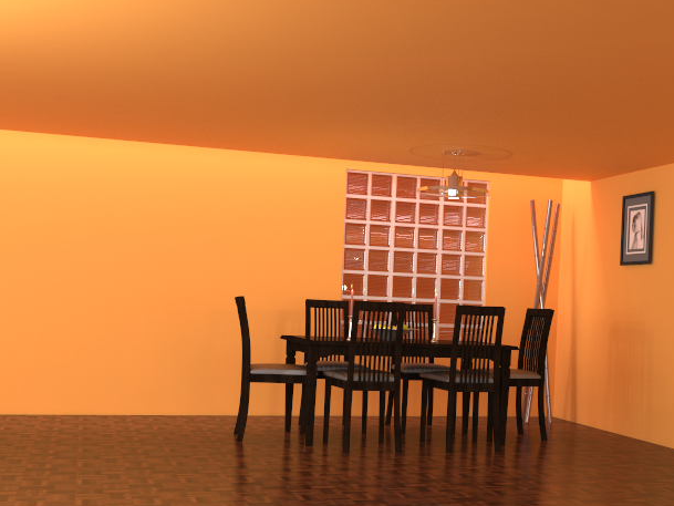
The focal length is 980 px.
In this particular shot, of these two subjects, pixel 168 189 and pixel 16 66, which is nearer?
pixel 16 66

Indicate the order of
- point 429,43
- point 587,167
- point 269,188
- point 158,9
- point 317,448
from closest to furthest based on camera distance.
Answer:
point 158,9 → point 429,43 → point 317,448 → point 587,167 → point 269,188

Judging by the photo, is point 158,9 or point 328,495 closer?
point 158,9

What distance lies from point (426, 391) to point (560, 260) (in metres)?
2.11

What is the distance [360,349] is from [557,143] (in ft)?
5.17

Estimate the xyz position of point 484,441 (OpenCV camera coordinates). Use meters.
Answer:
(0.87, 1.11, 5.73)

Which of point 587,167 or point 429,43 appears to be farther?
point 587,167

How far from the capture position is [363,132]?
537 centimetres

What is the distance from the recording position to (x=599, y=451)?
5458 mm

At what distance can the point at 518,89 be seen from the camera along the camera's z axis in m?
4.13

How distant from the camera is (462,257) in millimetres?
7063

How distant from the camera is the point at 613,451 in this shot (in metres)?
5.47

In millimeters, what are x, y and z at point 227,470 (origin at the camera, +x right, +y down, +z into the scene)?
(-500, 993, 4489)

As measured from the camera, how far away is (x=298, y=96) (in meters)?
4.54

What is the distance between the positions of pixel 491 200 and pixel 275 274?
1.69 meters

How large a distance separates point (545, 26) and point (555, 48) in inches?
10.8

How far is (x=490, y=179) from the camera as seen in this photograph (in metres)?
7.13

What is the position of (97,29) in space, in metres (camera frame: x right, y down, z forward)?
(-0.84, -0.79, 3.58)

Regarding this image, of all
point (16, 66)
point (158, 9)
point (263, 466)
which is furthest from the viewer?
point (263, 466)

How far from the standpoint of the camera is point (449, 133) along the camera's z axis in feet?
17.3

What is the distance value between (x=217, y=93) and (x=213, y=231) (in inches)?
85.0

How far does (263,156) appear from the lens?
673 cm

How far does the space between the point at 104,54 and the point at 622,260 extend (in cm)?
375
